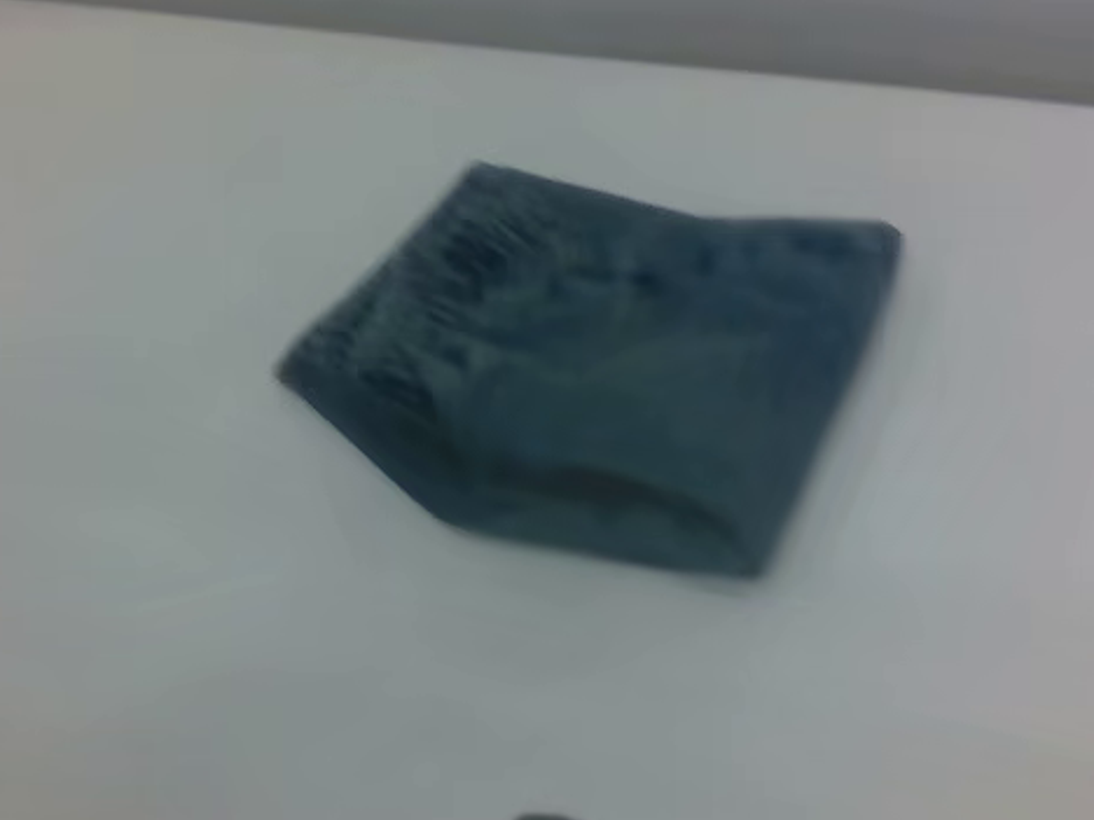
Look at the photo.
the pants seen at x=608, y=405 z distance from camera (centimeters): 63.1
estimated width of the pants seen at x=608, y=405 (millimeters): 269
